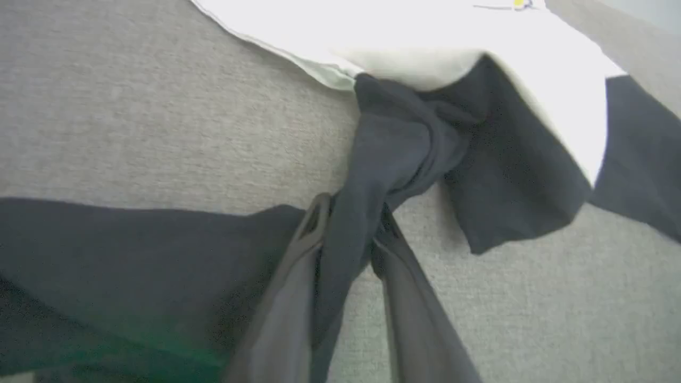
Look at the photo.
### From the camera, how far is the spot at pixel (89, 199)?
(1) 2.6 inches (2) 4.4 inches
2

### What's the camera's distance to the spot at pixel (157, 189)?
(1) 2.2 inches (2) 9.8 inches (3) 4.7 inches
3

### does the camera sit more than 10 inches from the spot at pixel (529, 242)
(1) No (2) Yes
1

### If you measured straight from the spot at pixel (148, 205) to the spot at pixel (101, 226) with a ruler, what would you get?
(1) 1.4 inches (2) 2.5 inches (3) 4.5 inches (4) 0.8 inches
4

